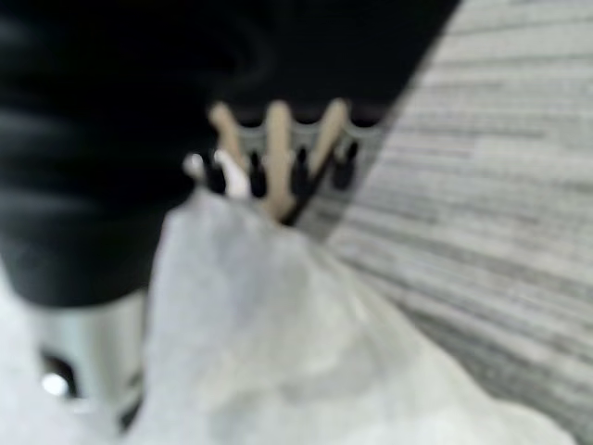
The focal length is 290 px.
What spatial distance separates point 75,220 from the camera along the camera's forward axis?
5.0cm

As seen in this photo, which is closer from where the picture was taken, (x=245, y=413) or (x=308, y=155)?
(x=245, y=413)

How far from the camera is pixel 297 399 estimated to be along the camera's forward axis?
4.44 inches

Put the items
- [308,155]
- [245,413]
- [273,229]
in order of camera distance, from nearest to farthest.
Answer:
1. [245,413]
2. [308,155]
3. [273,229]

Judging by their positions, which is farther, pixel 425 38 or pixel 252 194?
pixel 252 194

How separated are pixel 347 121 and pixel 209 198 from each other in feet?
0.25

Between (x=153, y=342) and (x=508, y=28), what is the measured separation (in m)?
0.56

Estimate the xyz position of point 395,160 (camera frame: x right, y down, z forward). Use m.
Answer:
(0.152, -0.102, 0.395)

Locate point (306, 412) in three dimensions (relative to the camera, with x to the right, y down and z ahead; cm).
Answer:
(0.9, 6.6, 11.1)

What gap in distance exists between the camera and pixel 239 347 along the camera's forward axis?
0.12 m

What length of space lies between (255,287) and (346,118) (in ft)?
0.25

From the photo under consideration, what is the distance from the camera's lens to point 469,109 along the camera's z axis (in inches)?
14.62

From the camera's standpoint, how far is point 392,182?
0.38 m

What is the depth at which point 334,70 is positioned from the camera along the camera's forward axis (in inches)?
2.67

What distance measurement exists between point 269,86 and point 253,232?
0.265 feet

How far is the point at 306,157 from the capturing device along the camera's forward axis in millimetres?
132

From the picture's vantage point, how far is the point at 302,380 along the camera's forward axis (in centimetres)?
11.7
